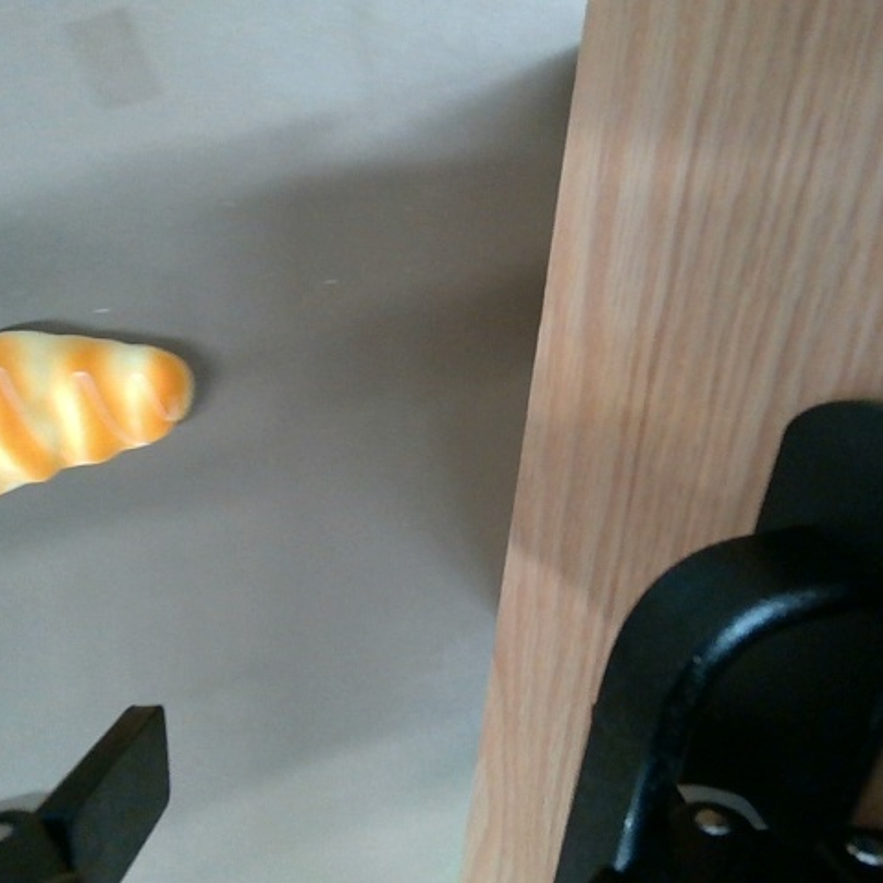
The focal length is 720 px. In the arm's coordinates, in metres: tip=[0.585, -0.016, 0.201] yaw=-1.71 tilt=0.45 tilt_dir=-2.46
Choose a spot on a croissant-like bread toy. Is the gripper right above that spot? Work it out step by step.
Croissant-like bread toy: at (4, 409)
Going straight down, the gripper lands at: (251, 383)
Error right in the image ~ -0.094 m
Error up in the image ~ 0.016 m (as if seen from straight overhead; perspective puts the point's pixel below the landing spot)
Image right, in the arm's axes = (cos(yaw), sin(yaw)) = (cos(-1.71), sin(-1.71)) = (-0.139, -0.990)
Image up, in the arm's axes = (-sin(yaw), cos(yaw)) = (0.990, -0.139)
Move = error right * image right + error up * image up = -0.094 * (-0.139, -0.990) + 0.016 * (0.990, -0.139) = (0.029, 0.091) m
New position = tip + move = (0.585, -0.016) + (0.029, 0.091) = (0.614, 0.075) m
Length of the move = sqrt(0.029**2 + 0.091**2) = 0.096 m
Lined up (within 0.02 m)? 0.096 >= 0.02, so no
